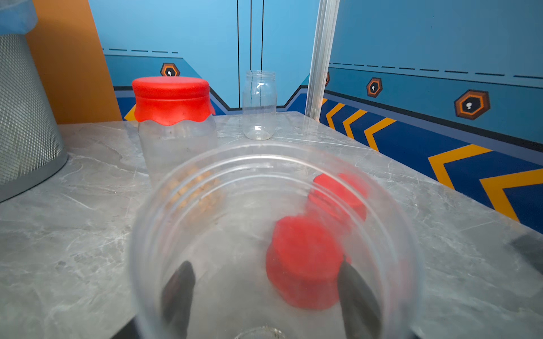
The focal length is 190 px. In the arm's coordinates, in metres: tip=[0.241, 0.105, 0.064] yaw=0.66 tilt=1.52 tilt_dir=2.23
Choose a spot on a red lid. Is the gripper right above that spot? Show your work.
Red lid: at (172, 99)
Spot straight below the gripper: (262, 337)
Offset right in the picture ≈ -0.081 m
Offset up in the picture ≈ 0.102 m
Picture right, in the arm's axes = (cos(yaw), sin(yaw)) = (cos(0.66), sin(0.66)) = (0.790, 0.613)
Picture up, in the arm's axes = (-sin(yaw), cos(yaw)) = (-0.613, 0.790)
Move = offset right × picture right + offset up × picture up = -0.081 × (0.790, 0.613) + 0.102 × (-0.613, 0.790) = (-0.127, 0.031) m
New position = tip + move = (0.241, 0.105) + (-0.127, 0.031) = (0.114, 0.136) m
Distance to move = √((-0.127)² + 0.031²) = 0.131 m
Lined up (within 0.02 m)? 0.131 ≥ 0.02, so no
